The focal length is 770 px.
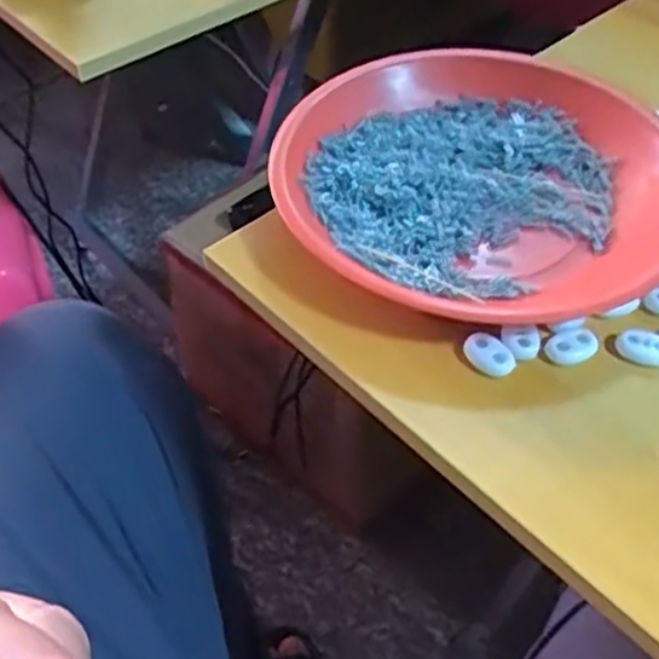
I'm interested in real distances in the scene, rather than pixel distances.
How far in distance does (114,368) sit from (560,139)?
27.9 centimetres

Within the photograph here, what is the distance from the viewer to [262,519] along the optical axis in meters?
0.86

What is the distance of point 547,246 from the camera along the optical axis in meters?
0.37

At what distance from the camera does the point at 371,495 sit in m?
0.86

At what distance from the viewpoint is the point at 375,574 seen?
0.83m

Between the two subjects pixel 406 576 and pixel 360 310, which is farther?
pixel 406 576

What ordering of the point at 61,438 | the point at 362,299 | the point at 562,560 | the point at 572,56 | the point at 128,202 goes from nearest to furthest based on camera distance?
the point at 562,560 < the point at 362,299 < the point at 61,438 < the point at 572,56 < the point at 128,202

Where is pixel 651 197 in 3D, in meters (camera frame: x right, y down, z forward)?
(0.148, -0.060, 0.366)

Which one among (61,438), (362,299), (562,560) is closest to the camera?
(562,560)

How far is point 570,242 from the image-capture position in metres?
0.37

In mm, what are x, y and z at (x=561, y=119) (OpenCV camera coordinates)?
(122, -111, 419)

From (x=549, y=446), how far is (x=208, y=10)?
0.38 metres

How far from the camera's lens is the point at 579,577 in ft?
0.90

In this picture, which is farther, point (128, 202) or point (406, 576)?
point (128, 202)

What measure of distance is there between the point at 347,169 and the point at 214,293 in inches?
16.84

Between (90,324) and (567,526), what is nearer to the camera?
(567,526)

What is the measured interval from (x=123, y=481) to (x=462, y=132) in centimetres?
27.3

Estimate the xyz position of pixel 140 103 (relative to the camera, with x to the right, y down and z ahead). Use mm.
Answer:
(-297, -356, 1208)

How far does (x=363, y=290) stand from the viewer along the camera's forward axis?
336 mm

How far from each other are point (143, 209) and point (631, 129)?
0.96m

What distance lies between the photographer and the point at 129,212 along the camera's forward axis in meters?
1.22

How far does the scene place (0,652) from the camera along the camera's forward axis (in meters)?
0.11

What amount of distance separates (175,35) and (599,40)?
272mm
